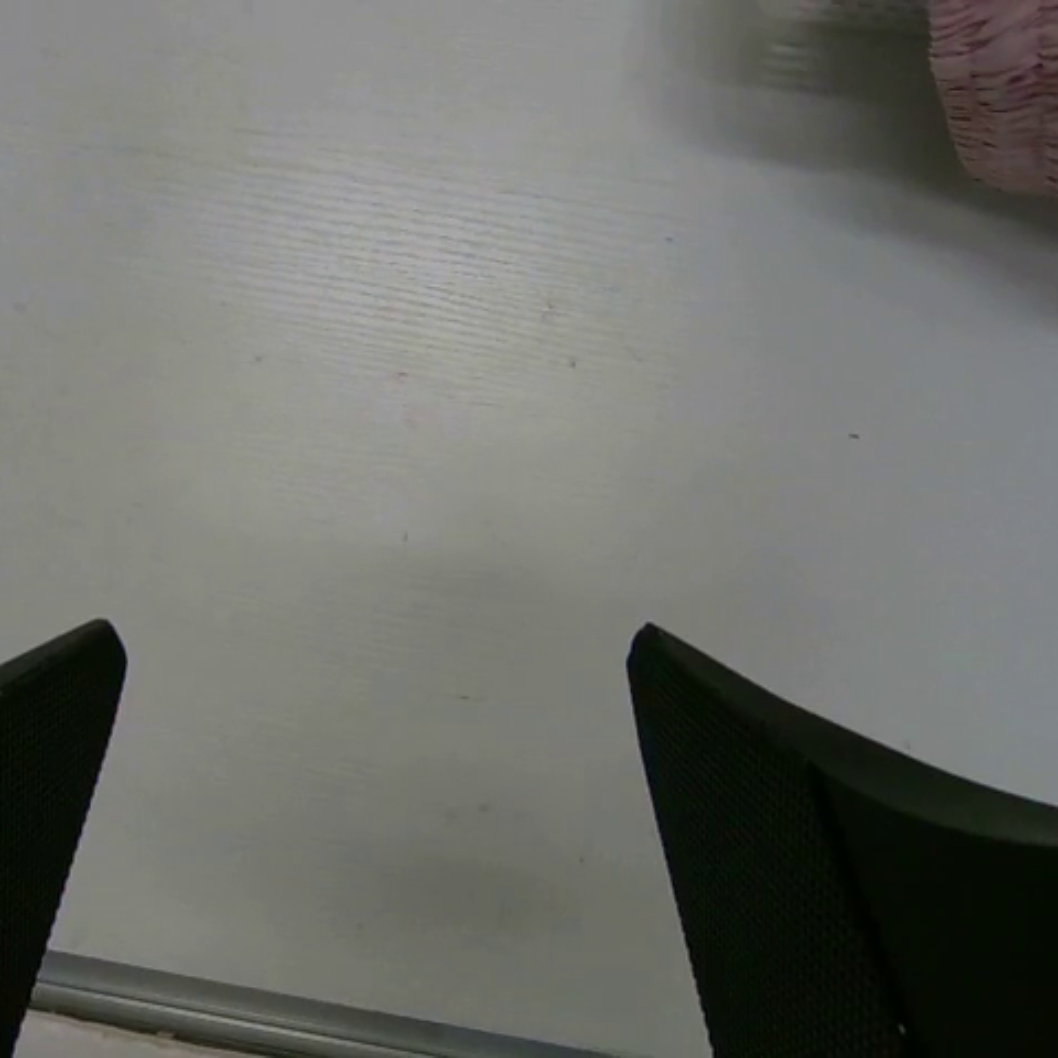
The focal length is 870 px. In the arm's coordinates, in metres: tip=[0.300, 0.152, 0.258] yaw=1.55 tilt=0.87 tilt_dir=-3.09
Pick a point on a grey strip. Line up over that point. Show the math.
Grey strip: at (131, 997)
Spot straight below the gripper: (440, 566)
Error right in the image: about -0.150 m
Error up in the image: about -0.212 m
Image right, in the arm's axes = (cos(yaw), sin(yaw)) = (cos(1.55), sin(1.55)) = (0.021, 1.000)
Image up, in the arm's axes = (-sin(yaw), cos(yaw)) = (-1.000, 0.021)
Move = error right * image right + error up * image up = -0.150 * (0.021, 1.000) + (-0.212) * (-1.000, 0.021) = (0.209, -0.154) m
Target = tip + move = (0.300, 0.152) + (0.209, -0.154) = (0.509, -0.002) m
Length of the move = sqrt(0.209^2 + (-0.154)^2) = 0.260 m
Lined up to begin with (within 0.02 m)? 0.260 >= 0.02, so no
